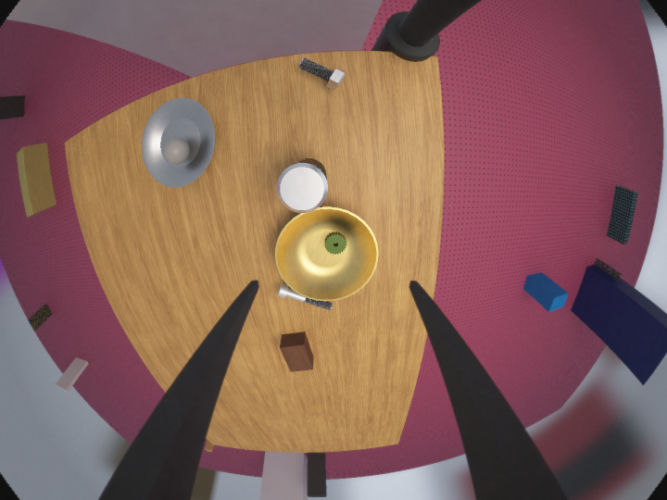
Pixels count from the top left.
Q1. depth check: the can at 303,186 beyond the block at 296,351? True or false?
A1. False

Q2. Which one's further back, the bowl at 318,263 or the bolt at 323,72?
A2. the bowl

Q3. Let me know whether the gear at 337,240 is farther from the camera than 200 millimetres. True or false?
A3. True

